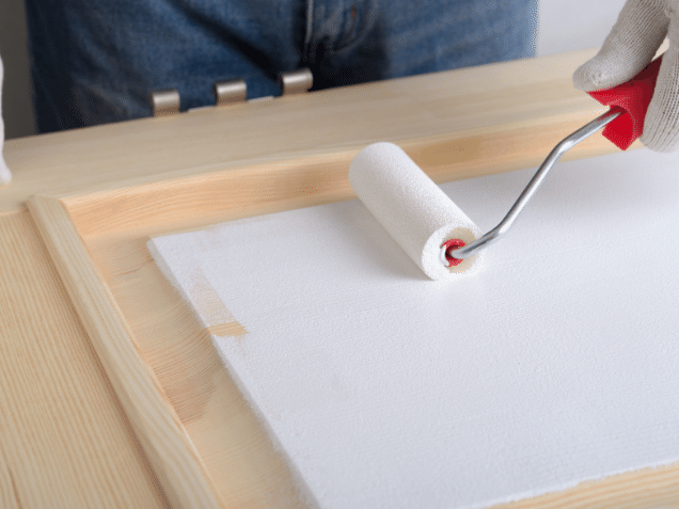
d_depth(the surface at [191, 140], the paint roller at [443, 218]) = 0.14 meters
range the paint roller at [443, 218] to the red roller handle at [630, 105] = 0.16 meters
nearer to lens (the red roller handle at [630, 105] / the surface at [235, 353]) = The surface at [235, 353]
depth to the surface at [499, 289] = 0.68 meters
